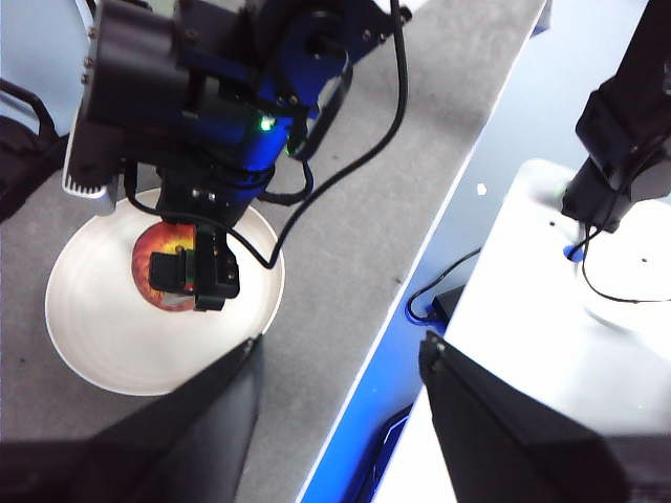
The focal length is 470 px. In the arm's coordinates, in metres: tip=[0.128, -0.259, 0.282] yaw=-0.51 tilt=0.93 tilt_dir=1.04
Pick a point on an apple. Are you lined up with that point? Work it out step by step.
Apple: at (144, 256)
Going straight down, the gripper lands at: (336, 480)
Error right in the picture ≈ -0.146 m
Error up in the picture ≈ 0.145 m
Picture right, in the arm's axes = (cos(yaw), sin(yaw)) = (cos(-0.51), sin(-0.51)) = (0.873, -0.488)
Picture up, in the arm's axes = (-sin(yaw), cos(yaw)) = (0.488, 0.873)
Move = error right · picture right + error up · picture up = -0.146 · (0.873, -0.488) + 0.145 · (0.488, 0.873) = (-0.057, 0.198) m
New position = tip + move = (0.128, -0.259) + (-0.057, 0.198) = (0.071, -0.061) m
Length of the move = √((-0.057)² + 0.198²) = 0.206 m
Lined up (within 0.02 m)? 0.206 ≥ 0.02, so no
